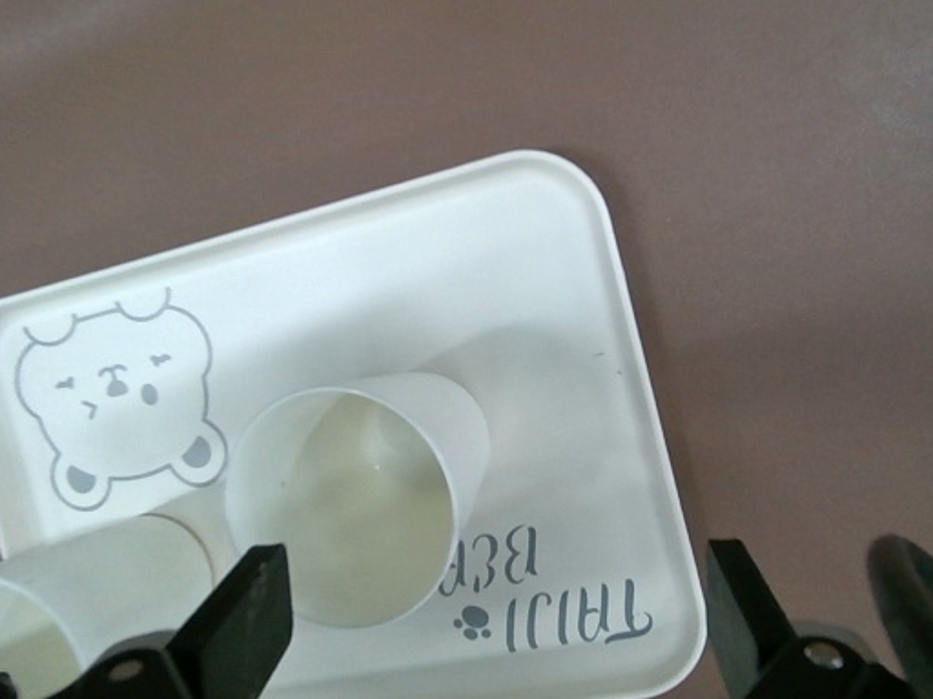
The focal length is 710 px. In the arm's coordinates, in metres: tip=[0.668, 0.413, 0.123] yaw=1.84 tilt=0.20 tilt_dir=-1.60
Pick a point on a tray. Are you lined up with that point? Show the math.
Tray: pixel (476, 273)
Where the gripper would land: (572, 429)
Error right in the image ~ -0.038 m
Error up in the image ~ 0.061 m
Image right, in the arm's axes = (cos(yaw), sin(yaw)) = (cos(1.84), sin(1.84)) = (-0.266, 0.964)
Image up, in the arm's axes = (-sin(yaw), cos(yaw)) = (-0.964, -0.266)
Move = error right * image right + error up * image up = -0.038 * (-0.266, 0.964) + 0.061 * (-0.964, -0.266) = (-0.049, -0.053) m
New position = tip + move = (0.668, 0.413) + (-0.049, -0.053) = (0.619, 0.360) m
Distance to move = sqrt((-0.049)**2 + (-0.053)**2) = 0.072 m
Lined up (within 0.02 m)? 0.072 >= 0.02, so no
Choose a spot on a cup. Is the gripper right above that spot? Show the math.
Cup: pixel (359, 474)
Where the gripper would land: (572, 429)
Error right in the image ~ -0.081 m
Error up in the image ~ -0.017 m
Image right, in the arm's axes = (cos(yaw), sin(yaw)) = (cos(1.84), sin(1.84)) = (-0.266, 0.964)
Image up, in the arm's axes = (-sin(yaw), cos(yaw)) = (-0.964, -0.266)
Move = error right * image right + error up * image up = -0.081 * (-0.266, 0.964) + (-0.017) * (-0.964, -0.266) = (0.038, -0.074) m
New position = tip + move = (0.668, 0.413) + (0.038, -0.074) = (0.706, 0.339) m
Distance to move = sqrt(0.038**2 + (-0.074)**2) = 0.083 m
Lined up (within 0.02 m)? 0.083 >= 0.02, so no
